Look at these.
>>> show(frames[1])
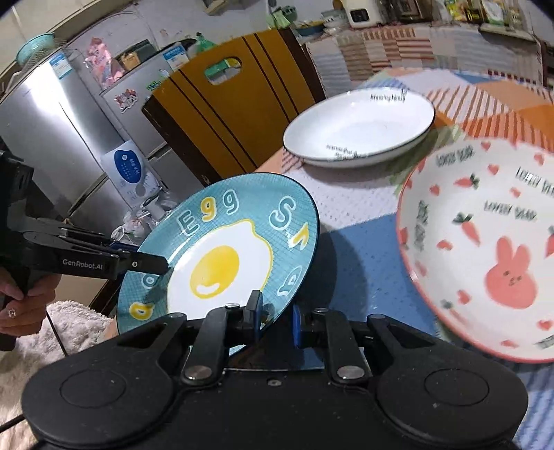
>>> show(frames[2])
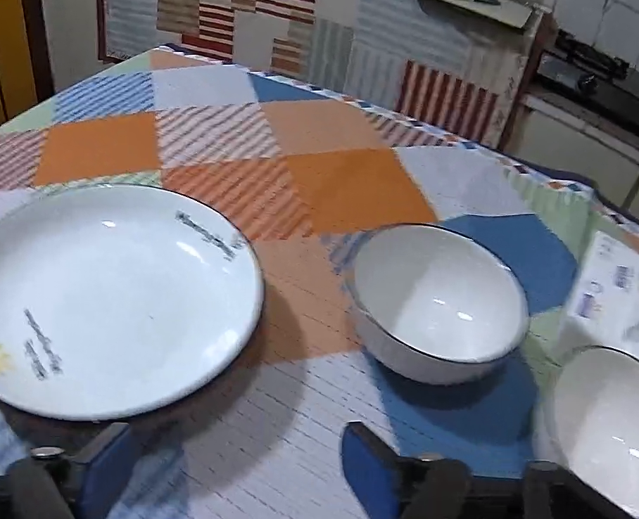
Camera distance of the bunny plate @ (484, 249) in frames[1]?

5.6 in

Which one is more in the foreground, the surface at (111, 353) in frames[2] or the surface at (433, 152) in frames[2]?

The surface at (111, 353) in frames[2]

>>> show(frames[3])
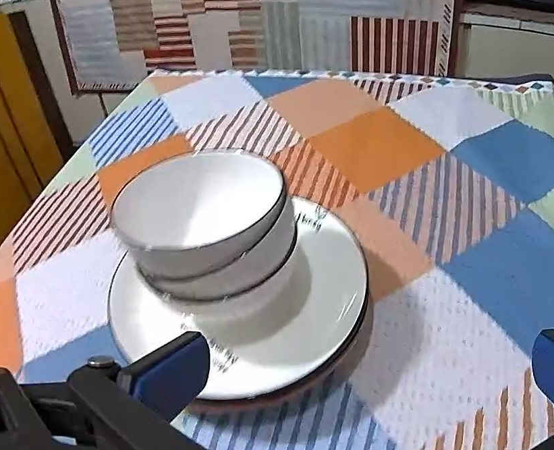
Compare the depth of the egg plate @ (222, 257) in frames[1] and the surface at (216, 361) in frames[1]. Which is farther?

The egg plate @ (222, 257) in frames[1]

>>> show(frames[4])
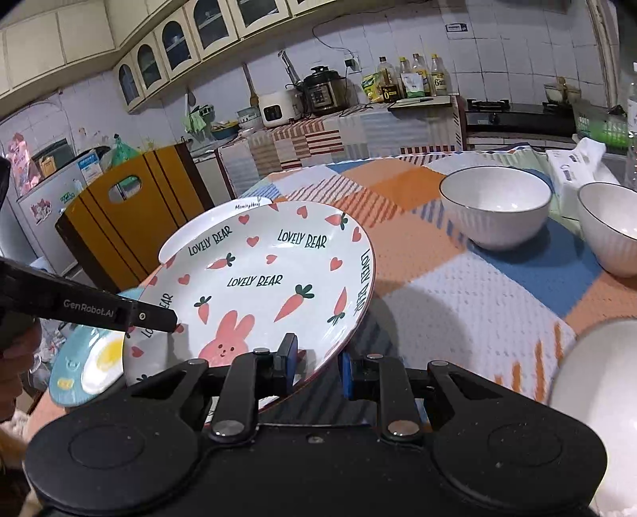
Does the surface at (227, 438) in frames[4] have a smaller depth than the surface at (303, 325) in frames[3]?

Yes

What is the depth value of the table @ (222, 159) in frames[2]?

20.1 in

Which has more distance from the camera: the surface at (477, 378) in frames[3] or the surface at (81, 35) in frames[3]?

The surface at (81, 35) in frames[3]

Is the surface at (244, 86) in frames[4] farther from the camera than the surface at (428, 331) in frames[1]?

Yes

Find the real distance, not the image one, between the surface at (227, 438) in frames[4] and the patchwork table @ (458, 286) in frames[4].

9.5 in

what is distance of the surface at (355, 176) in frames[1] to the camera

10.7 in

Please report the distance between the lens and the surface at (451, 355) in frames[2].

14.0 in

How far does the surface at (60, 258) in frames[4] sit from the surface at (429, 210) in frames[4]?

57.0 in

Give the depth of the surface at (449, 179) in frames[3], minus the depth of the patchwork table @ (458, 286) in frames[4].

10.8 in

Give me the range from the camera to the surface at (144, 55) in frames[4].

59.7 in

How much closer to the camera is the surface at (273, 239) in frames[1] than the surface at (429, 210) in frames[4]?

6.5 in

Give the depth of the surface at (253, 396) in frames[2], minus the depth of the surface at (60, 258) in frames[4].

-26.2 in

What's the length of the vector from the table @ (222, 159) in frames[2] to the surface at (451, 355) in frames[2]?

11.6 in

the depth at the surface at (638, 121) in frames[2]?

44.6 in

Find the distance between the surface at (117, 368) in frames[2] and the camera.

11.3 in

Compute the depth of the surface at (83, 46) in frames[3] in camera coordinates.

66.6 in

